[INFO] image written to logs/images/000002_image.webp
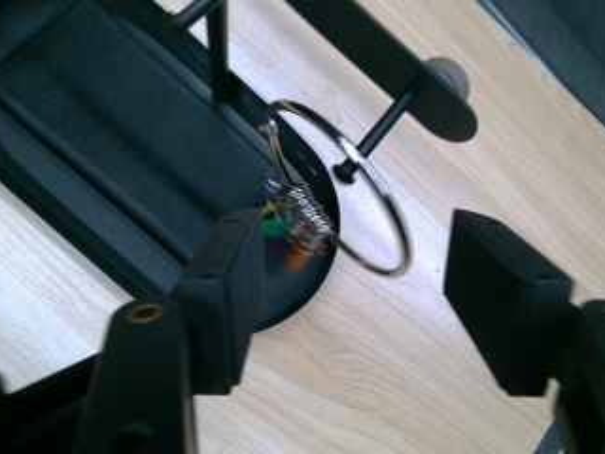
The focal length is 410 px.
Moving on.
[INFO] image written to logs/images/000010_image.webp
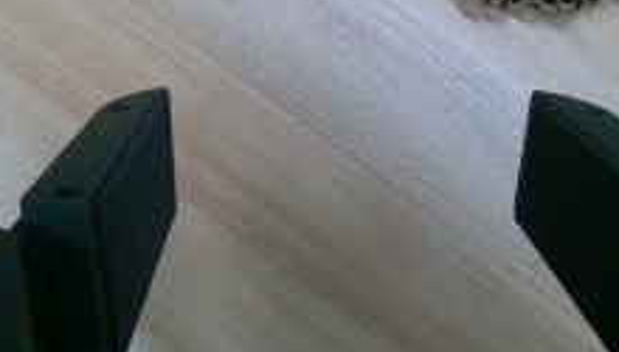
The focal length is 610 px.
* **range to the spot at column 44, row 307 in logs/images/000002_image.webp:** 0.282 m.
